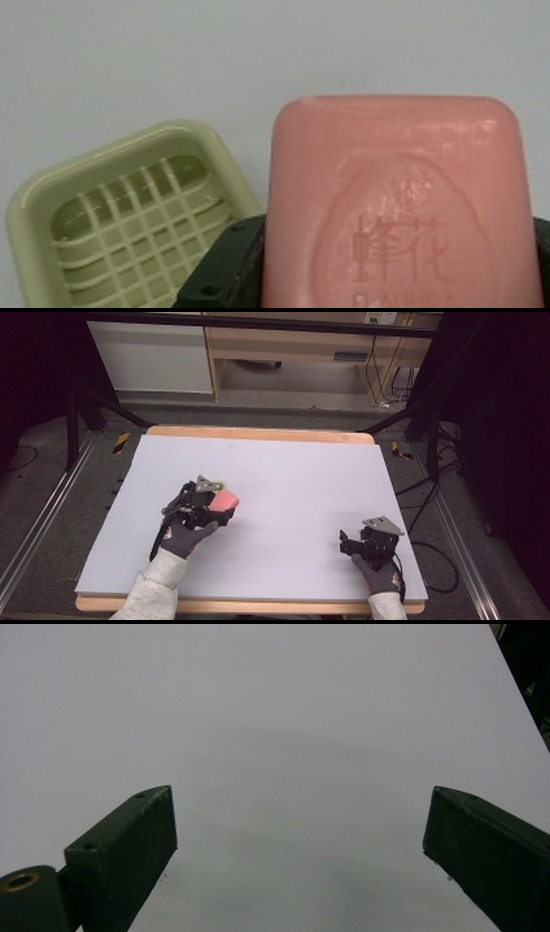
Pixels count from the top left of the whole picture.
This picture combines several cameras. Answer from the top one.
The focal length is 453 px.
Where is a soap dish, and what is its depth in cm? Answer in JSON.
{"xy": [126, 244], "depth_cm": 17.8}
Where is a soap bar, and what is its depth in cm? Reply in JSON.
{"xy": [407, 285], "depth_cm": 6.8}
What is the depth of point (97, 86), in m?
0.234
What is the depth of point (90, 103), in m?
0.229
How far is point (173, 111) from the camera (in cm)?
22.8
